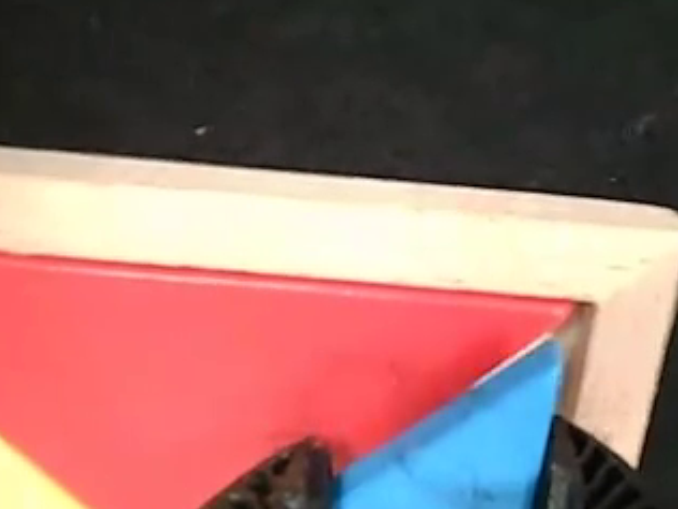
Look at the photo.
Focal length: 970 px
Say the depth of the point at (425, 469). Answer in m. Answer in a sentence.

Looking through the camera, the point at (425, 469) is about 0.117 m away.

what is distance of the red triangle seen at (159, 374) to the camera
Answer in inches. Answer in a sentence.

The camera is separated from the red triangle seen at (159, 374) by 5.2 in.

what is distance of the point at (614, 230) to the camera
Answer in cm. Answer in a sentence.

The z-distance from the camera to the point at (614, 230) is 12.1 cm.

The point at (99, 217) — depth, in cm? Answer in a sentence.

The point at (99, 217) has a depth from the camera of 12.5 cm.

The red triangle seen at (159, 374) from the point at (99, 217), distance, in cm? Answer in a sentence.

The real-world distance between the red triangle seen at (159, 374) and the point at (99, 217) is approximately 2.3 cm.

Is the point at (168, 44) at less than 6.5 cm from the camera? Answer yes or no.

no

